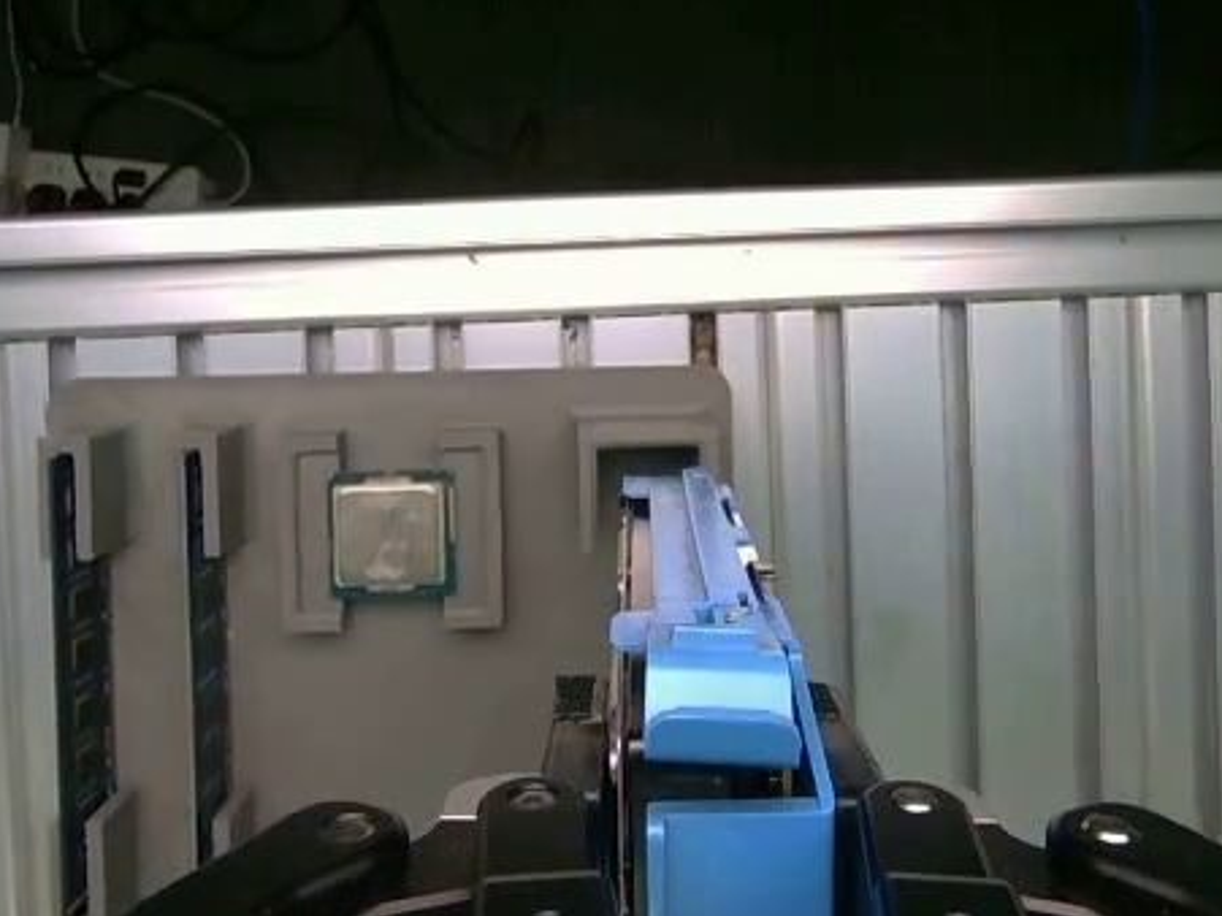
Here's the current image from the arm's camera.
Input: Should someone behind the camera, looking the same way, grab the grey holder tray at pixel <264, 730> with their left or right hand to avoid reaching across their body?
(A) left (B) right
Output: (A)
Input: Suppose the disk is pushed on its right side, camera view. Does it slide toward the processor chip at pixel <391, 540>?
(A) no (B) yes
Output: (B)
Input: Someone told to hand over the left one of the processor chip at pixel <391, 540> and the disk, as seen in this photo, gives the processor chip at pixel <391, 540>. Was that wrong?
(A) yes (B) no
Output: (B)
Input: To remove the part of the grey holder tray at pixel <264, 730> from the shot by discarding one half, left or right, which half goes?
(A) right (B) left
Output: (B)
Input: Making a collage where they overlap and the real depth order is kept, which of the disk or the processor chip at pixel <391, 540> goes in front?
(A) the disk (B) the processor chip
Output: (A)
